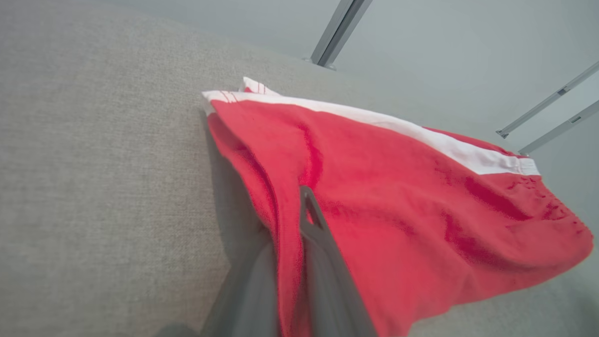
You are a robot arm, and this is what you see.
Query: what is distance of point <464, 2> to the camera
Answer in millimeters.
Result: About 582 mm.
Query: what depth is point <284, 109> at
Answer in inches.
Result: I'd estimate 5.7 in.
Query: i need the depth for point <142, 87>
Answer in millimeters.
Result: Approximately 150 mm.
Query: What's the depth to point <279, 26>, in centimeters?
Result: The camera is 52.3 cm from point <279, 26>.
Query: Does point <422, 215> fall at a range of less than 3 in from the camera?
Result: No
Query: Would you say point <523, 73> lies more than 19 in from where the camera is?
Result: Yes
